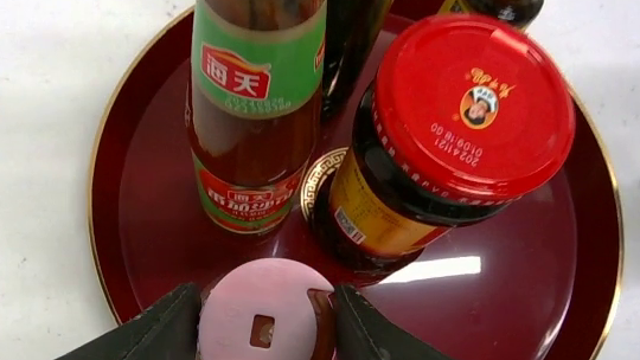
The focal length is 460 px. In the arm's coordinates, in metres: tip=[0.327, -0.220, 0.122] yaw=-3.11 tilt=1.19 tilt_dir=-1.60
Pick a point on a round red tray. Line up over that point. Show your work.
Round red tray: at (514, 315)
Spot straight below the gripper: (265, 295)
Offset right in the image ≈ 0.156 m
Offset up in the image ≈ 0.010 m, ignoring height (the point only appears below the landing spot because of the viewpoint)
Image right, in the arm's axes = (cos(yaw), sin(yaw)) = (cos(-3.11), sin(-3.11)) = (-1.000, -0.032)
Image up, in the arm's axes = (-sin(yaw), cos(yaw)) = (0.032, -1.000)
Move = offset right × image right + offset up × image up = 0.156 × (-1.000, -0.032) + 0.010 × (0.032, -1.000) = (-0.156, -0.015) m
Target = tip + move = (0.327, -0.220) + (-0.156, -0.015) = (0.171, -0.235) m
Distance to move = √((-0.156)² + (-0.015)²) = 0.157 m
Lined up already (within 0.02 m)? 0.157 ≥ 0.02, so no
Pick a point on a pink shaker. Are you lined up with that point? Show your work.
Pink shaker: at (262, 335)
Spot straight below the gripper: (265, 295)
Offset right in the image ≈ -0.001 m
Offset up in the image ≈ -0.014 m
Image right, in the arm's axes = (cos(yaw), sin(yaw)) = (cos(-3.11), sin(-3.11)) = (-1.000, -0.032)
Image up, in the arm's axes = (-sin(yaw), cos(yaw)) = (0.032, -1.000)
Move = offset right × image right + offset up × image up = -0.001 × (-1.000, -0.032) + (-0.014) × (0.032, -1.000) = (0.001, 0.014) m
Target = tip + move = (0.327, -0.220) + (0.001, 0.014) = (0.328, -0.206) m
Distance to move = √(0.001² + 0.014²) = 0.014 m
Lined up (within 0.02 m)? 0.014 < 0.02, so yes
